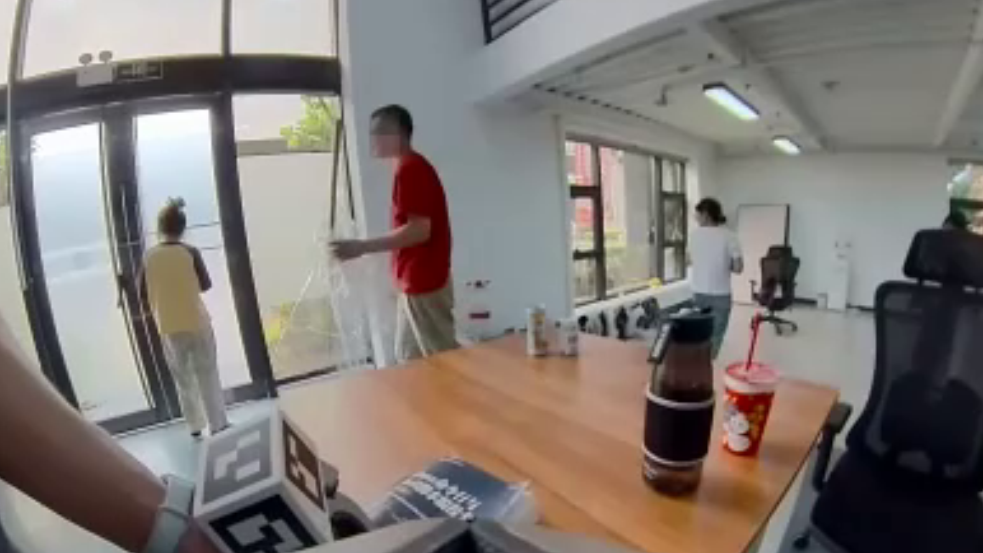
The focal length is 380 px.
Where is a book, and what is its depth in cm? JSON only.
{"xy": [452, 495], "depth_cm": 47.0}
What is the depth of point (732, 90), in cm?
258.3
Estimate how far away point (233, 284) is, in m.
2.747
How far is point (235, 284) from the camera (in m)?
2.750
